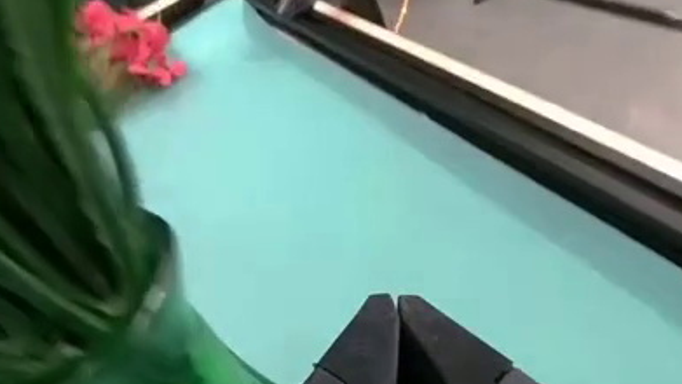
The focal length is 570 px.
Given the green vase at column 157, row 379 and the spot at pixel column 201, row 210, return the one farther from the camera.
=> The spot at pixel column 201, row 210
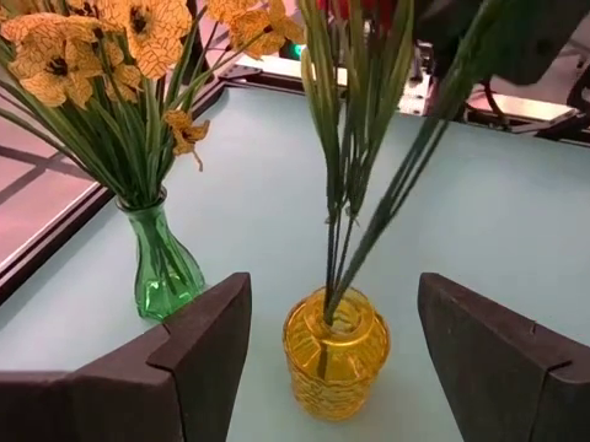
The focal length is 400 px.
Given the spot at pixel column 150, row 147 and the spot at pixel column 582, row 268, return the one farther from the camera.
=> The spot at pixel column 582, row 268
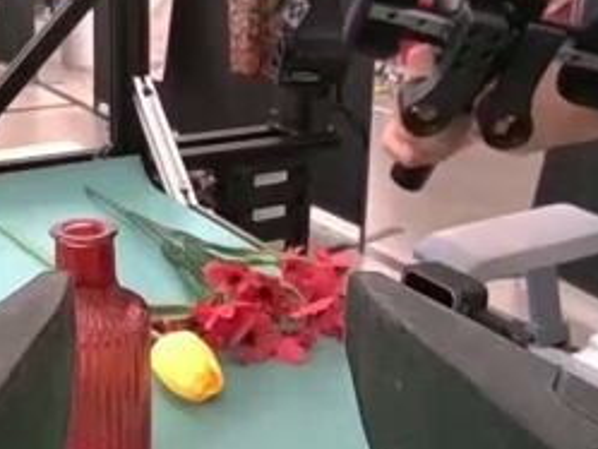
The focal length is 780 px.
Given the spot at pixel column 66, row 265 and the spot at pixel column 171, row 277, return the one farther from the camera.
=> The spot at pixel column 171, row 277
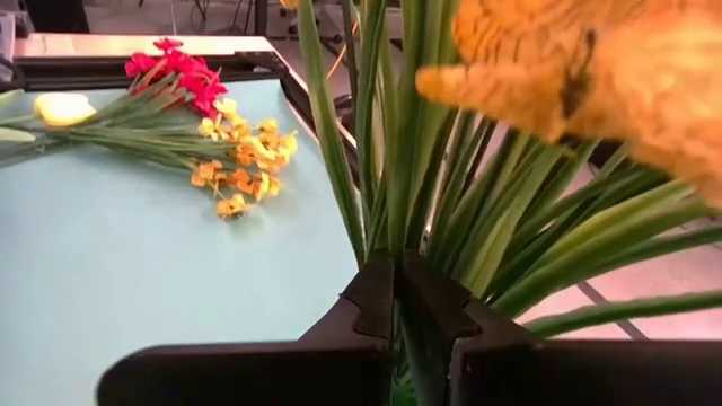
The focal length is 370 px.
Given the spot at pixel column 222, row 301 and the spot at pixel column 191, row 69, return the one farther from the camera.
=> The spot at pixel column 191, row 69
